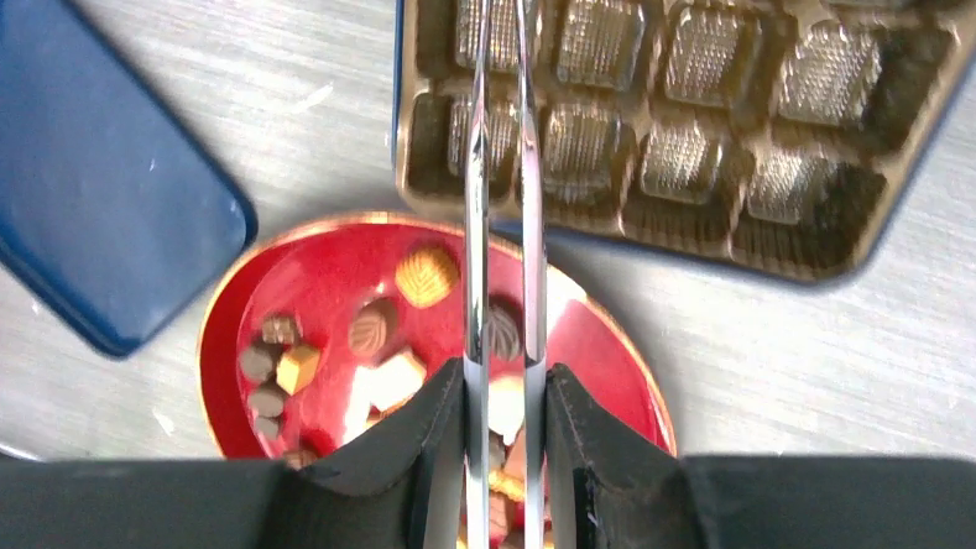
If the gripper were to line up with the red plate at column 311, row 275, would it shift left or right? left
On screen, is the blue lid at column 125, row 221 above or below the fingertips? above
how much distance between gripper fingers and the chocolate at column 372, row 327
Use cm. about 17.0 centimeters
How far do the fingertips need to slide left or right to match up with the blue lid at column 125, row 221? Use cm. 23.6 centimeters left
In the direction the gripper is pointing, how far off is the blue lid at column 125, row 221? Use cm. about 16.7 centimeters
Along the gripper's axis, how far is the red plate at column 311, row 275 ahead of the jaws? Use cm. about 13.2 centimeters
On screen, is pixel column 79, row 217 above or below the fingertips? above
